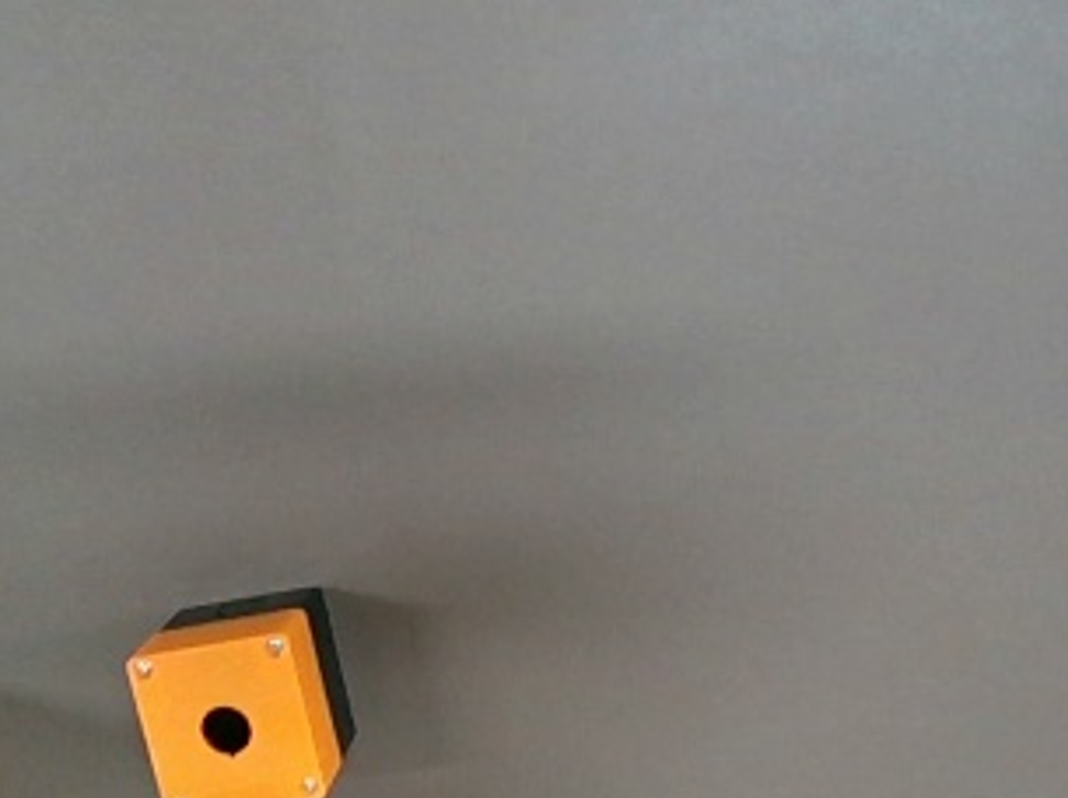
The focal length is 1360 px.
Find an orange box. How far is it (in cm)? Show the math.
Position in the image: (236, 684)
Endpoints: (145, 728), (341, 686)
Size in pixels = sqrt((341 - 145)**2 + (728 - 686)**2) = 200 px
Real size ~ 8.5 cm
Depth = focal length * real size / size in pixels = 1360 * 8.5 / 200 = 57.8 cm
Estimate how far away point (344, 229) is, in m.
0.60
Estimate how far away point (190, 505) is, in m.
0.63
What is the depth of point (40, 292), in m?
0.61
